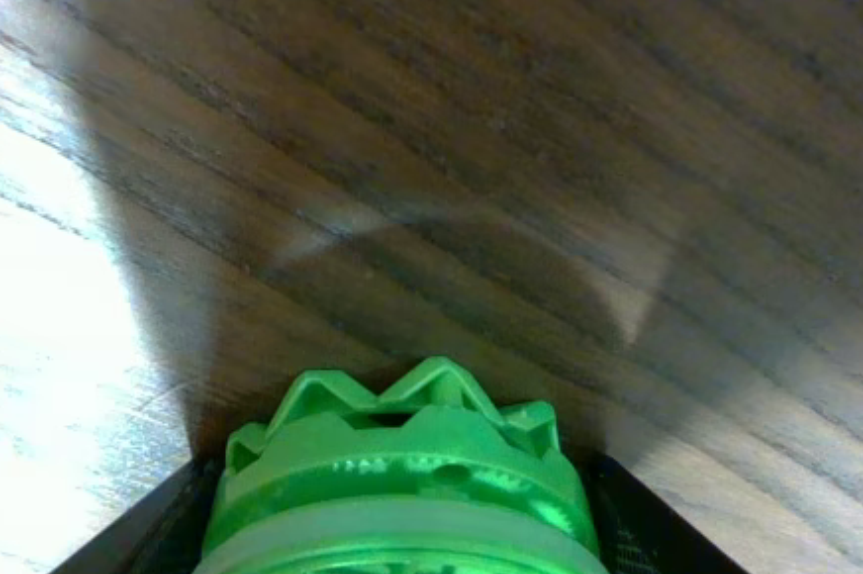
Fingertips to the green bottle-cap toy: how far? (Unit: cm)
2.9 centimeters
